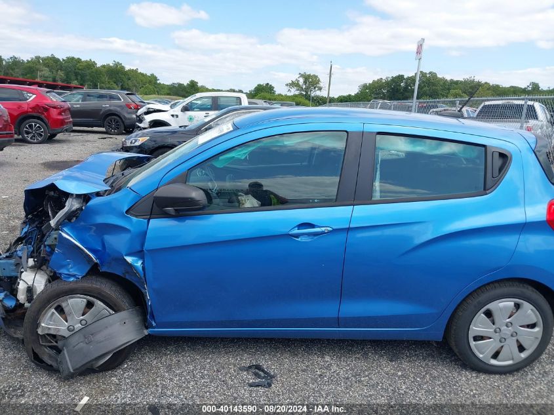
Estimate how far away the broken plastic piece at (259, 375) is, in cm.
278.9
